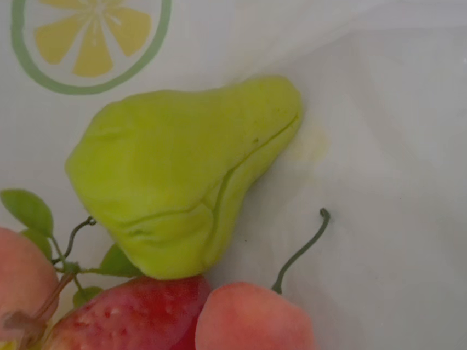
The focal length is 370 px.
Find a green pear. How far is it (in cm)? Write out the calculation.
Position in the image: (167, 160)
Endpoints: (103, 108), (245, 194)
Size in pixels = sqrt((245 - 103)^2 + (194 - 108)^2) = 166 px
Physical size: about 5.2 cm
Distance = focal length * physical size / size in pixels = 370 * 5.2 / 166 = 11.6 cm
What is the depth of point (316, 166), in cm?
14.4
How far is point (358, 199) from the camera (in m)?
0.134
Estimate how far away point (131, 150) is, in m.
0.104
